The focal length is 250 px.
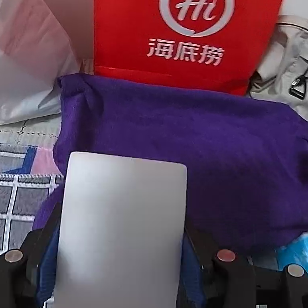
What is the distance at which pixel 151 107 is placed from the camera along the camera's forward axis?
32.5 cm

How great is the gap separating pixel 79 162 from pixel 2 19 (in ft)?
0.52

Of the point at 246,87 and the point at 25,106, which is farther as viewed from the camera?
the point at 246,87

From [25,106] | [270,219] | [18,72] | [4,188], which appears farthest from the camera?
[270,219]

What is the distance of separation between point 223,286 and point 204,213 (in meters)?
0.19

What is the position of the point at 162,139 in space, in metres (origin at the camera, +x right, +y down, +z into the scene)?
(0.011, -0.018, 0.307)

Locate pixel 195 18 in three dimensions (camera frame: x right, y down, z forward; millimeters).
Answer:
(52, -153, 246)

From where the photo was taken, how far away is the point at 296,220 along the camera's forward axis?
0.28 meters

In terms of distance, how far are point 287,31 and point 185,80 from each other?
0.18 meters

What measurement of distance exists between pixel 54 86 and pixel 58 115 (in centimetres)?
4.9

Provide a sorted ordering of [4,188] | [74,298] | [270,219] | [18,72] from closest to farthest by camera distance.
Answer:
[74,298], [18,72], [4,188], [270,219]

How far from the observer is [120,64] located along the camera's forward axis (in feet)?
0.97

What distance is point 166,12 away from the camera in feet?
0.78

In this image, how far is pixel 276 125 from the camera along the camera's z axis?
1.140ft

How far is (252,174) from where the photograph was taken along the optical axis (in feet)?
0.99

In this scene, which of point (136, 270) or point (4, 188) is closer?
point (136, 270)

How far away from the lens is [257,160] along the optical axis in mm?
319

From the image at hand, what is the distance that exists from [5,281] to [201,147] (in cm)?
28.1

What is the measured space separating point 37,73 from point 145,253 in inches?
8.82

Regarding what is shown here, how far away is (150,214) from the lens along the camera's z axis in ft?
0.30

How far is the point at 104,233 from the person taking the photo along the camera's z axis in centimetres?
8.5

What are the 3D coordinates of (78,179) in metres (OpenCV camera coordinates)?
(-0.029, 0.010, 0.090)

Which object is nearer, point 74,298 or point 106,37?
point 74,298
